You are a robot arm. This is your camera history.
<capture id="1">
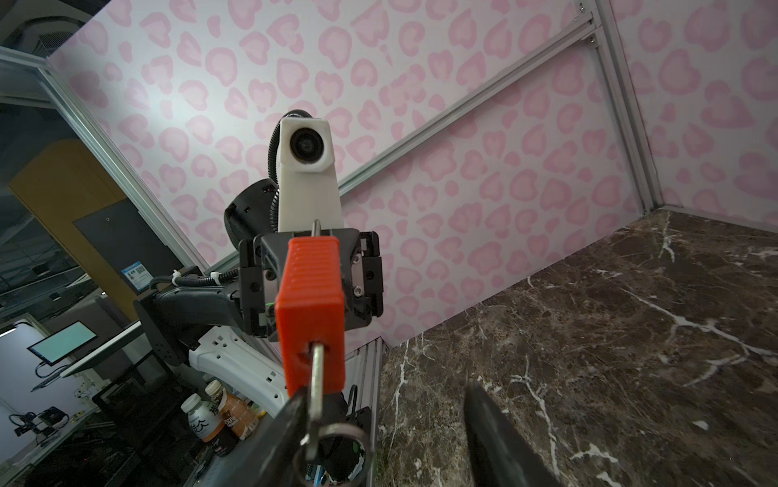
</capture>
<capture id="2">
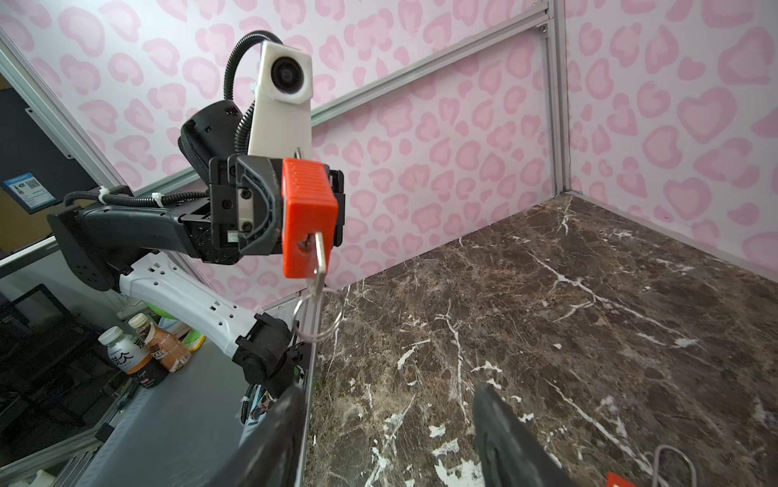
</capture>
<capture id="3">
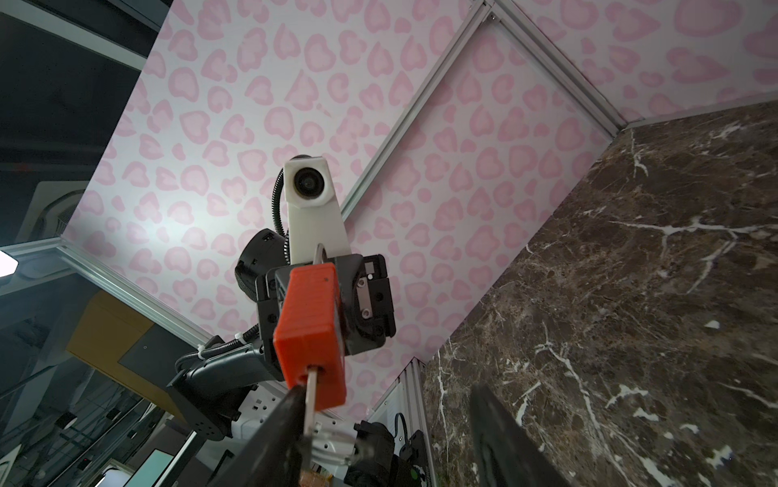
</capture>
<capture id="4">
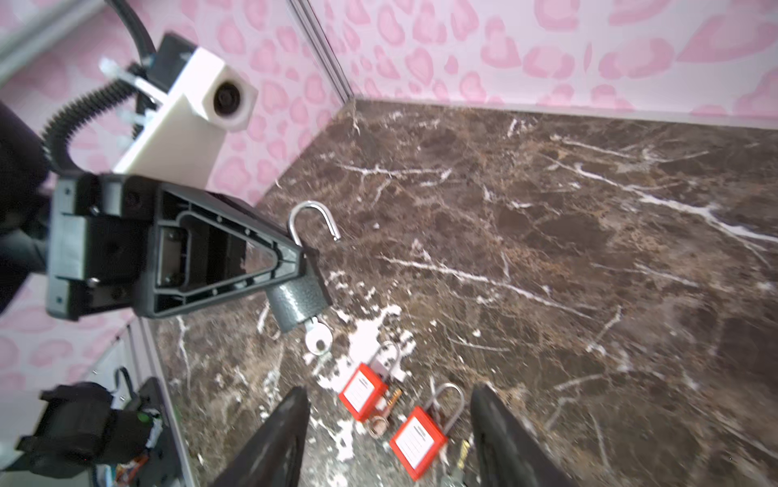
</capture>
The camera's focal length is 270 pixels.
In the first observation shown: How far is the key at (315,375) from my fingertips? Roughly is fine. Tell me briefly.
Looks like 1 inch.
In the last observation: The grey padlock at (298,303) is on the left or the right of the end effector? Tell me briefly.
The grey padlock at (298,303)? left.
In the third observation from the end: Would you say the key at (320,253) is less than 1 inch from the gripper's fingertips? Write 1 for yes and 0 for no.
0
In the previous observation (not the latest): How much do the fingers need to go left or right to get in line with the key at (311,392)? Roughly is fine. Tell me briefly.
Close to 1 inch to the left.
